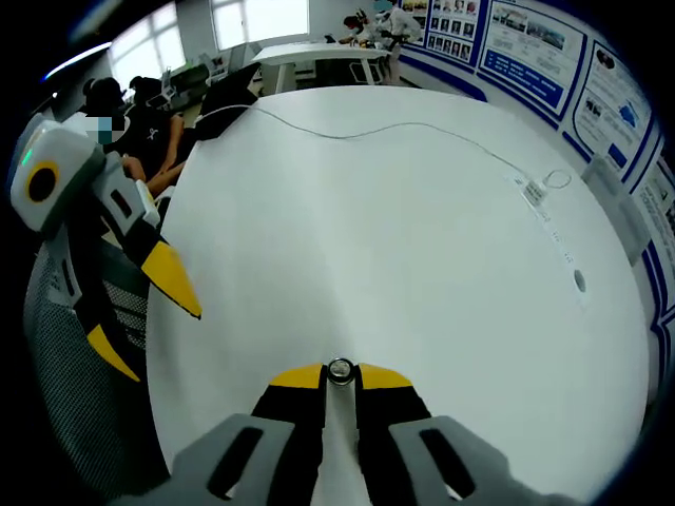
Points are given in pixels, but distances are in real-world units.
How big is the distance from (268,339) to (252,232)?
0.388 ft

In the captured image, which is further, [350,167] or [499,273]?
[350,167]

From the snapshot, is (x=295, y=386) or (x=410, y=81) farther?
(x=410, y=81)

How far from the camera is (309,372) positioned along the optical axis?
0.295ft

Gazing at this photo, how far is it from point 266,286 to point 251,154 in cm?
23.6

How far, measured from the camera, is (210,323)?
178 millimetres

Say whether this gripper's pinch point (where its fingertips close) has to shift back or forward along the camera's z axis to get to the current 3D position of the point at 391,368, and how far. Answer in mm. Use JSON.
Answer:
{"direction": "forward", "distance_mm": 38}

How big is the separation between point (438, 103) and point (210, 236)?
62.8 centimetres

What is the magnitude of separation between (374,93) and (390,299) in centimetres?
55.2

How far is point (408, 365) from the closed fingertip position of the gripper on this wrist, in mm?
69

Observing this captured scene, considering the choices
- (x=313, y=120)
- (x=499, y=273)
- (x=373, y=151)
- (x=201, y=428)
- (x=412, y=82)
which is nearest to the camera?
(x=201, y=428)

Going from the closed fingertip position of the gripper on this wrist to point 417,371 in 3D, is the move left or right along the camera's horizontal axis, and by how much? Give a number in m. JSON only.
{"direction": "right", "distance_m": 0.059}

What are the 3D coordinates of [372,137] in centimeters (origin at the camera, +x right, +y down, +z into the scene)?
(5.3, -20.6, 33.1)

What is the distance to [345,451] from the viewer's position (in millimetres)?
127

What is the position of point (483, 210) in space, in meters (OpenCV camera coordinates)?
(0.194, -0.068, 0.254)

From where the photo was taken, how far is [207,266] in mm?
208

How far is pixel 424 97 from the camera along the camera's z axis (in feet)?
1.575

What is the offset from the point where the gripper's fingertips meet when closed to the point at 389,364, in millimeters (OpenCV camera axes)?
(35, 23, 40)

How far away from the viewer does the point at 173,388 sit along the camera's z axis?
14.1 centimetres

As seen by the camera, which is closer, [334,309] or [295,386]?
[295,386]

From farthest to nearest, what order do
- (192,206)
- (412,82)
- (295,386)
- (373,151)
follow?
(412,82) → (373,151) → (192,206) → (295,386)

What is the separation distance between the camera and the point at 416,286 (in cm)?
20.0

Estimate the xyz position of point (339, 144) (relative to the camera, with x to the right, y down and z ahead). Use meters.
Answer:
(-0.003, -0.180, 0.316)

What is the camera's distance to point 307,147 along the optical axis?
0.313 meters

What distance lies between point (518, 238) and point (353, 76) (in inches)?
86.63

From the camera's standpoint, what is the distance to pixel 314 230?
23.1cm

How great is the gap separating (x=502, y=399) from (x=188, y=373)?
0.976 feet
